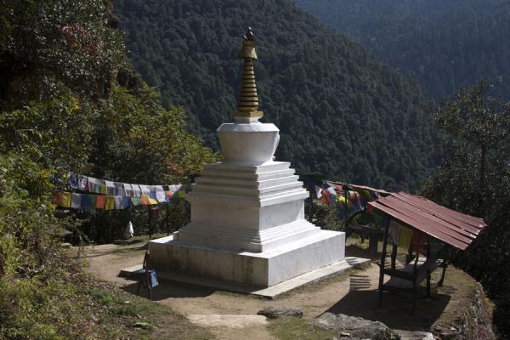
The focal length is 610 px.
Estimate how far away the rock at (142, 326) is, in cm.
719.9
